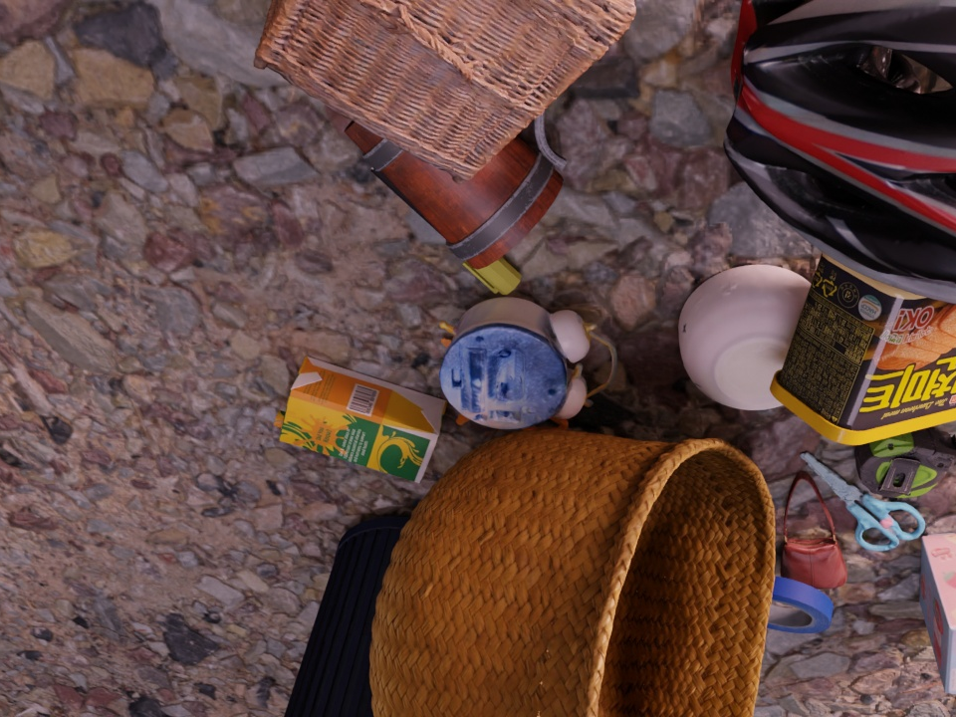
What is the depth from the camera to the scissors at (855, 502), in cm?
74.2
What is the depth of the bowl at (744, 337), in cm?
62.7
